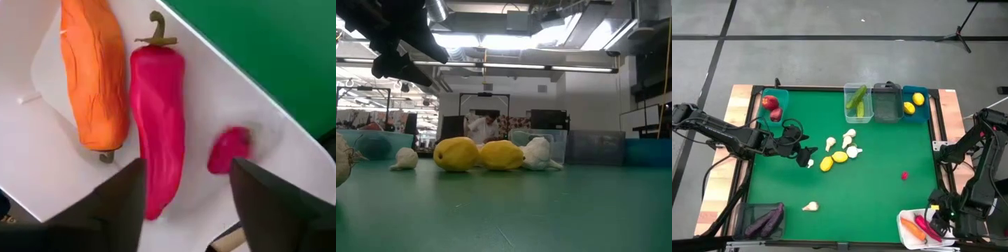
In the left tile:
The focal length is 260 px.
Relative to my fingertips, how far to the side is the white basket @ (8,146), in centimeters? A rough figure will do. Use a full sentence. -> The TCP must translate sideways to align with the white basket @ (8,146), by 12 cm to the left.
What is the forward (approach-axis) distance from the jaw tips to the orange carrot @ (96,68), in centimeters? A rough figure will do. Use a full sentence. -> The approach-axis offset between the TCP and the orange carrot @ (96,68) is 7 cm.
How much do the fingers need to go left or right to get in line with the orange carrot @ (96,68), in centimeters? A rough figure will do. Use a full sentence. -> The horizontal offset in the image from the tool tip to the orange carrot @ (96,68) is 6 cm to the left.
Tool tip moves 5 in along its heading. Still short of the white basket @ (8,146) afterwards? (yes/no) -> No
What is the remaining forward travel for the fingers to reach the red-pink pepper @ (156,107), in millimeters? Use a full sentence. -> For the fingertips to be even with the red-pink pepper @ (156,107), the arm must advance 68 mm.
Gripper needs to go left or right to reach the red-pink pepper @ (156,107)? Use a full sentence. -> Relative to the end effector, the red-pink pepper @ (156,107) falls on the left.
